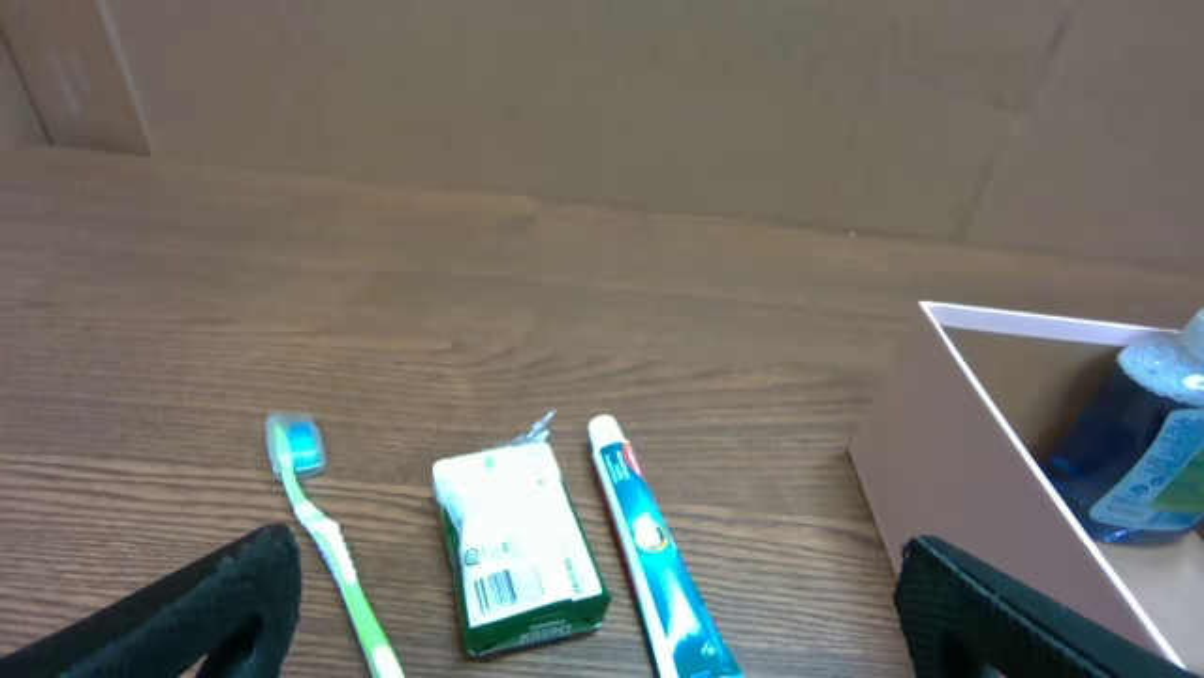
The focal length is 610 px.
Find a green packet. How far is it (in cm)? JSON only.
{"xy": [533, 596], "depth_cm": 22.9}
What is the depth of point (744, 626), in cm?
25.9
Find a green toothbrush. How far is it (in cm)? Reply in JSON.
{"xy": [294, 441], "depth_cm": 30.1}
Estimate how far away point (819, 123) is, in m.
0.553
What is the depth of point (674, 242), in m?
0.554
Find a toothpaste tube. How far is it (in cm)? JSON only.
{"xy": [659, 564], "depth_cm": 26.0}
